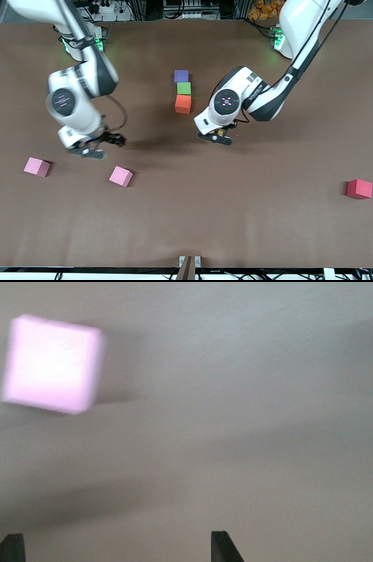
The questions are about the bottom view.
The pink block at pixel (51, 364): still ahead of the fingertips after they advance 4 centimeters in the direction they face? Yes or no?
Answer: yes
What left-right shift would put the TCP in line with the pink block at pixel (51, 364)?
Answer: 5.5 centimeters to the left
